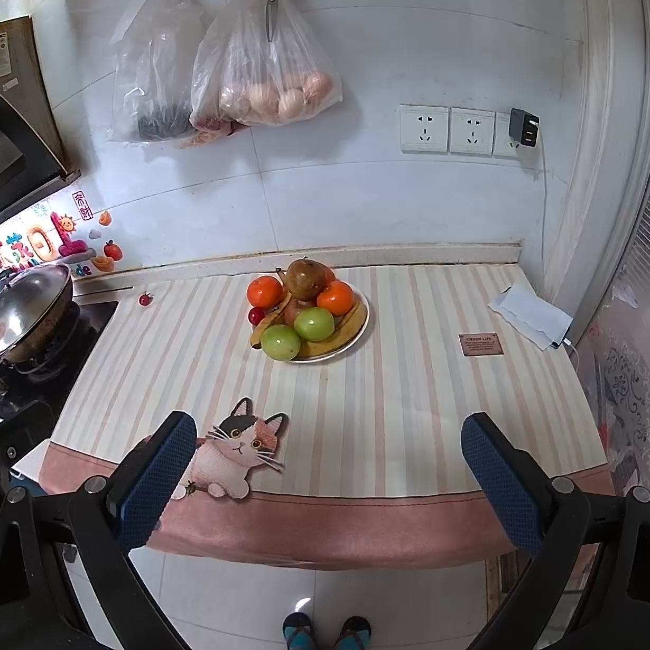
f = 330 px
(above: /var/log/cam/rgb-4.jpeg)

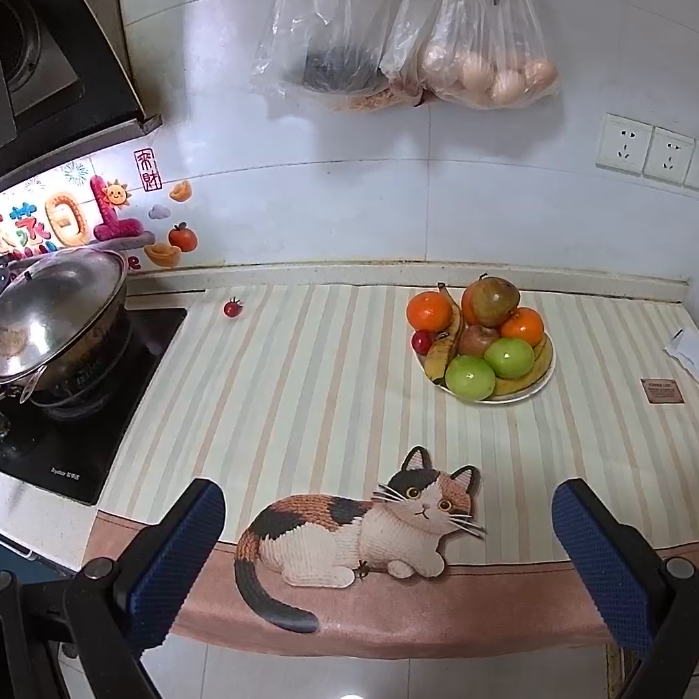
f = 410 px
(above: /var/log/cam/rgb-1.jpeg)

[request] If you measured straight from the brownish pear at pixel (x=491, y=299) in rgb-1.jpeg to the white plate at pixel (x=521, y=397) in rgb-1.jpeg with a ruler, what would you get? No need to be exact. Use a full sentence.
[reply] Going straight from the brownish pear at pixel (x=491, y=299) in rgb-1.jpeg to the white plate at pixel (x=521, y=397) in rgb-1.jpeg covers 5 inches.
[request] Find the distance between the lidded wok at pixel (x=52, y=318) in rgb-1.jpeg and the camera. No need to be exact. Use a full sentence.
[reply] The photo places the lidded wok at pixel (x=52, y=318) in rgb-1.jpeg at a depth of 17 inches.
